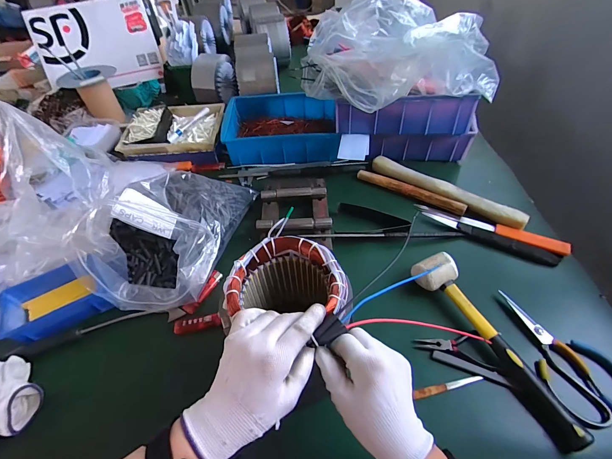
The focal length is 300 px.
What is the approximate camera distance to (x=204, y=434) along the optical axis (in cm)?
25.2

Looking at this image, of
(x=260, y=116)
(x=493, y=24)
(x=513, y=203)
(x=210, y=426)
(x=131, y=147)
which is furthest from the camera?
(x=493, y=24)

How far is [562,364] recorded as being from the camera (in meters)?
0.45

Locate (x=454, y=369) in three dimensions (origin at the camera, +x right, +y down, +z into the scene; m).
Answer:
(0.217, 0.205, 0.444)

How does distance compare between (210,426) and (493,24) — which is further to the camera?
(493,24)

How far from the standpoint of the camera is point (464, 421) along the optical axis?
421 millimetres

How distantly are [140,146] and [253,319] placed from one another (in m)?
0.66

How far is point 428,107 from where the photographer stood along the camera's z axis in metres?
0.61

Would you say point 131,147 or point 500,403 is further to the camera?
point 131,147

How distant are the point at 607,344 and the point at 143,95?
4.348ft

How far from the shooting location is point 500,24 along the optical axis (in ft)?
4.07

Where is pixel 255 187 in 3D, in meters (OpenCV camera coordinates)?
(-0.120, -0.099, 0.719)

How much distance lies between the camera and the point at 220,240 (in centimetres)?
57.3

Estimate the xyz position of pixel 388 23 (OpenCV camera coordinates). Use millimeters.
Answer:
(139, -347, 507)

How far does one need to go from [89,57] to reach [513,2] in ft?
5.08

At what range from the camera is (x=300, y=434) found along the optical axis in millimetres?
411

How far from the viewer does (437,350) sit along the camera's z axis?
0.45 meters

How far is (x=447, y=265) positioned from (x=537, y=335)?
0.17 meters

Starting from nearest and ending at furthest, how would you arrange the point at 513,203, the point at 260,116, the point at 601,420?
the point at 601,420
the point at 513,203
the point at 260,116

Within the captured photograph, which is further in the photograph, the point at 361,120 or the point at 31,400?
the point at 361,120

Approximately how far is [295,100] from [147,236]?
21.34 inches

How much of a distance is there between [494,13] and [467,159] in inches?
38.33

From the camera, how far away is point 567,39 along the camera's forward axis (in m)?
0.96
